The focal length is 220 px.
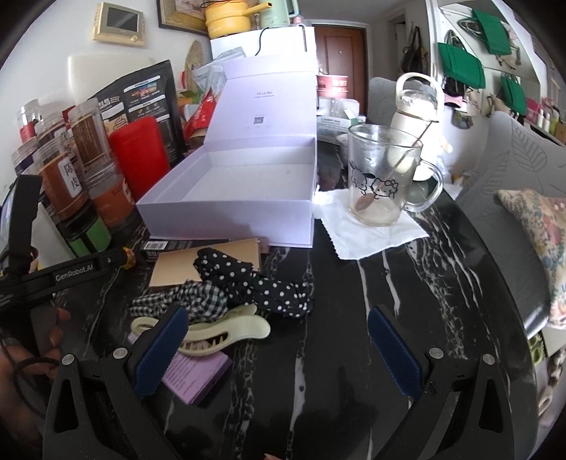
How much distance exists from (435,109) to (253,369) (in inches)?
16.91

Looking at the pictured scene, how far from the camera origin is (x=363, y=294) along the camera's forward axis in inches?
7.32

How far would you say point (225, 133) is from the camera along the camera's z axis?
0.388 m

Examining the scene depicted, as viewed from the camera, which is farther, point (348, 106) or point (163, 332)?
point (348, 106)

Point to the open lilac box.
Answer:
(244, 197)

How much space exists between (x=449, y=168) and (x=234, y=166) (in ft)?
7.106

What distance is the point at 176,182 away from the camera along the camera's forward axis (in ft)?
1.046

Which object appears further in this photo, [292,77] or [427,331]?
[292,77]

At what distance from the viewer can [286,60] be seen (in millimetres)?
381

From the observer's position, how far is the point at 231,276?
0.143 meters

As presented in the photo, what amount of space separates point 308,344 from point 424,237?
0.195 m

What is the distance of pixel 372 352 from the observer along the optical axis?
145mm

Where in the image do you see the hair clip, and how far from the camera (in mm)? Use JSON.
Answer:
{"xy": [212, 333], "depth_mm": 139}

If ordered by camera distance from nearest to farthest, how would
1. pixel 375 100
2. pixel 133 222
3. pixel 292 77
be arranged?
pixel 133 222 < pixel 292 77 < pixel 375 100

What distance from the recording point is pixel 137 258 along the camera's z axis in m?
0.249

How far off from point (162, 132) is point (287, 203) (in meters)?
0.378

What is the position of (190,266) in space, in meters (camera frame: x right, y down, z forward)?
(-0.077, 0.022, 0.178)

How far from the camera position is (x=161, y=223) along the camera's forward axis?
25.2cm

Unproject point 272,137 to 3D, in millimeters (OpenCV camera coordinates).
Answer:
(-10, -190, 369)
